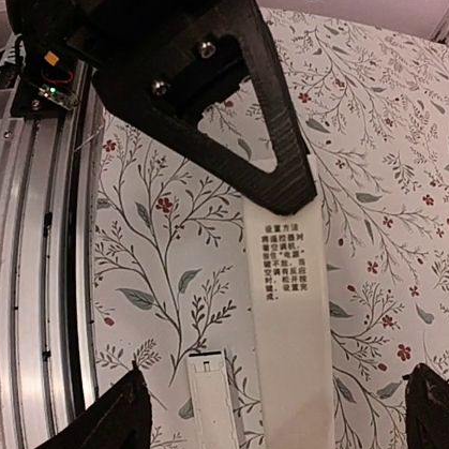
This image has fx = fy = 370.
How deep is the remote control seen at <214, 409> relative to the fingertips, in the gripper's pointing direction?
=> 8.6 cm
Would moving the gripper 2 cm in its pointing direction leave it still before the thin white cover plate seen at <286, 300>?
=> yes
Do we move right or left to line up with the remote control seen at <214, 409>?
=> left
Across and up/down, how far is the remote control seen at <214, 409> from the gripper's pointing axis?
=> left by 4.3 cm, down by 15.0 cm
